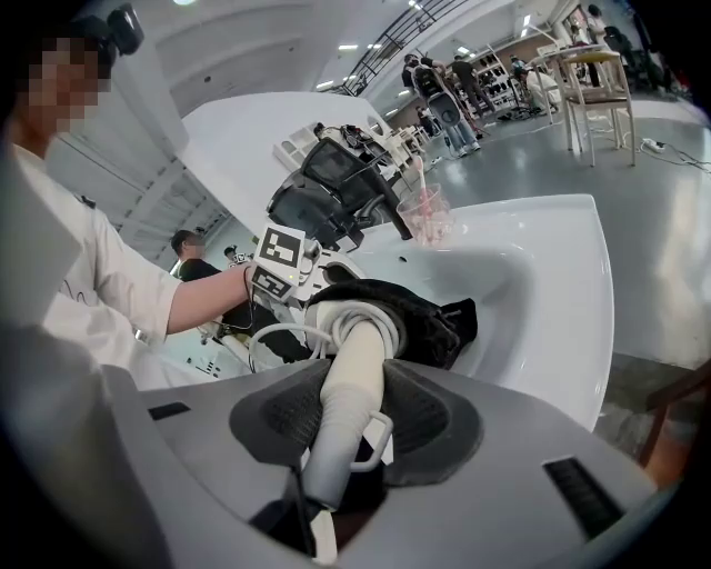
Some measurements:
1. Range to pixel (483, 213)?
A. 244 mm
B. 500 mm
A.
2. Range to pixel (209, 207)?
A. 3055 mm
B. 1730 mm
A.
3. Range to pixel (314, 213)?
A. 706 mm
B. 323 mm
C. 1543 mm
C.
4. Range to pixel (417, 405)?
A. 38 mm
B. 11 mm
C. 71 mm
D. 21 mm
C.
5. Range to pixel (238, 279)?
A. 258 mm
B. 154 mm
A.
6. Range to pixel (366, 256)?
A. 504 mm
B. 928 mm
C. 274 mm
A.
